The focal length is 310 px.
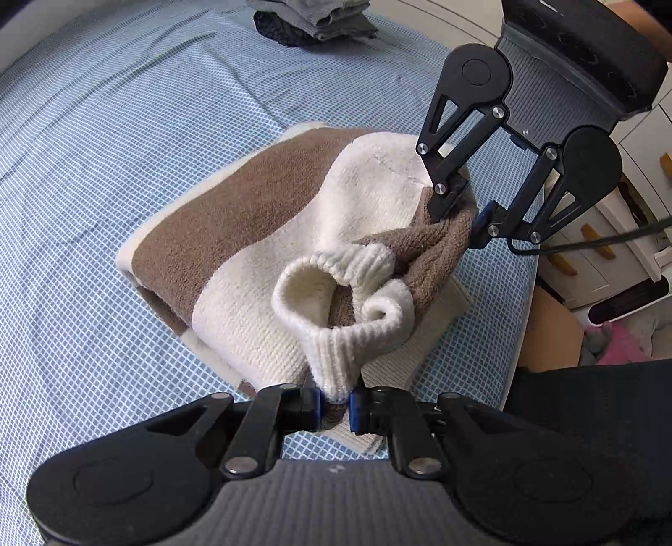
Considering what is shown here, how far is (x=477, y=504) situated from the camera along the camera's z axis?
0.043 meters

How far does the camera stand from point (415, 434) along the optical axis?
0.071 metres

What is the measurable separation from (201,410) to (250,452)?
2.9 centimetres

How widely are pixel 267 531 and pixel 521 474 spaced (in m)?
0.050

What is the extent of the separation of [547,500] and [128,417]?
0.297 metres

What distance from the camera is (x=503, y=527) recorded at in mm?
36

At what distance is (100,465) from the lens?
4.6cm

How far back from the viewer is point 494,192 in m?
0.406

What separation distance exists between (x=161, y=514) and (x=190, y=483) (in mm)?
10

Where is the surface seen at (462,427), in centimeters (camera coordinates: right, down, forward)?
(3.1, 3.5, 7.1)

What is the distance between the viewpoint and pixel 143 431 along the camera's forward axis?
62 millimetres

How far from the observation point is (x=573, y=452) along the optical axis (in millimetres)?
52

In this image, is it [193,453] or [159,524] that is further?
[193,453]

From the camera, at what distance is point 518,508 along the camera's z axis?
0.130ft

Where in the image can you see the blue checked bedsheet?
(104, 125)

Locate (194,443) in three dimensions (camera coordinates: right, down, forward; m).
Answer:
(-0.035, 0.036, 0.062)
